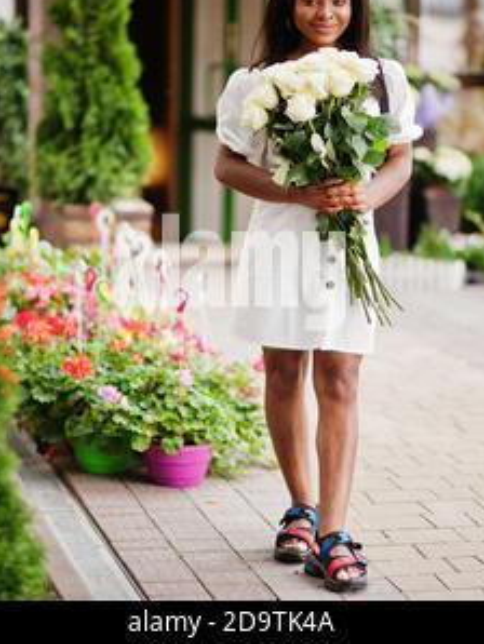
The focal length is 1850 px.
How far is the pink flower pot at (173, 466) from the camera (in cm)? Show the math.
Opposite edges: (144, 466), (210, 465)
Real span ≈ 25.3 cm
Apparent span = √((210 - 144)² + (466 - 465)²) = 66 px
Depth = focal length × real span / apparent span = 1850 × 25.3 / 66 = 709.2 cm
